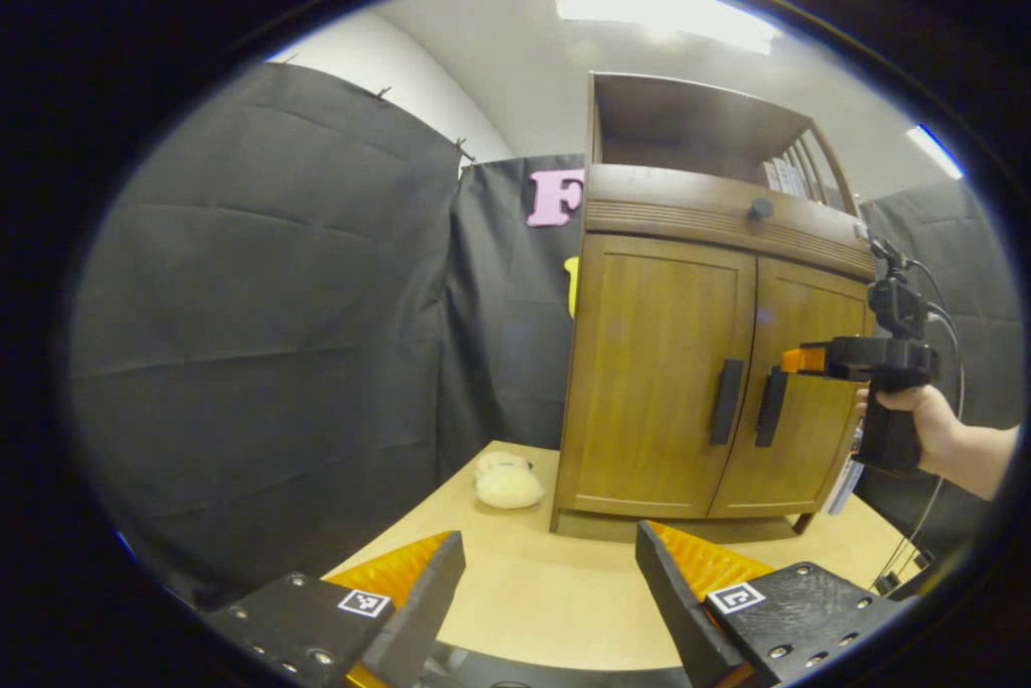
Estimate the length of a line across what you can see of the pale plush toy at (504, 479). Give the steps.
Real span ~ 14.0 cm
Opposite edges: (476, 479), (537, 479)
Span in pixels = 537 - 476 = 61 px
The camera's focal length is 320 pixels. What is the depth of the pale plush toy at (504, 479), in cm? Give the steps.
Depth = focal length * real span / span in pixels = 320 * 14.0 / 61 = 73.4 cm
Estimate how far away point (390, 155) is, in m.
0.906
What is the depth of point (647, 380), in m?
0.470
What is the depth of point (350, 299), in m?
0.893
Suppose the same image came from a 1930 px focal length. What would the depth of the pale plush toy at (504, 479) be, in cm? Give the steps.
Depth = focal length * real span / span in pixels = 1930 * 14.0 / 61 = 443.0 cm
